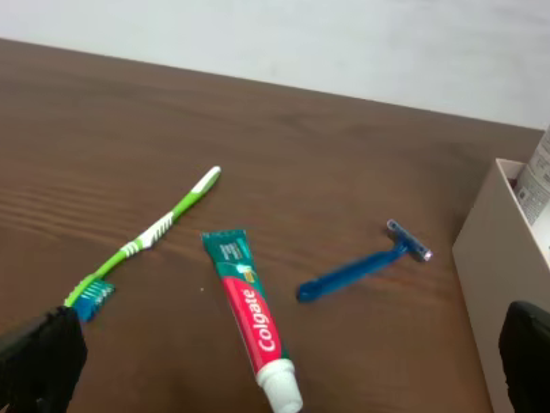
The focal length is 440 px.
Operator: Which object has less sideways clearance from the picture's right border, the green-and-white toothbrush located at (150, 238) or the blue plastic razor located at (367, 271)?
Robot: the blue plastic razor
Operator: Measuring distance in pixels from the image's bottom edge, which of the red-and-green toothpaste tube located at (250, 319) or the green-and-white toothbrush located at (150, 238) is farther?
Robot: the green-and-white toothbrush
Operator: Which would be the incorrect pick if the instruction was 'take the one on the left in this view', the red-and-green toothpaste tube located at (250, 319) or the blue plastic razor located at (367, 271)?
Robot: the blue plastic razor
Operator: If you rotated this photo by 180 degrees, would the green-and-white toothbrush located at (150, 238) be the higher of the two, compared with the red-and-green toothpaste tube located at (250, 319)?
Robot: no
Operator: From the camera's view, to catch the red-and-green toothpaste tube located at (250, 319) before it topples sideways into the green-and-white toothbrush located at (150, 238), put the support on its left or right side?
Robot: left
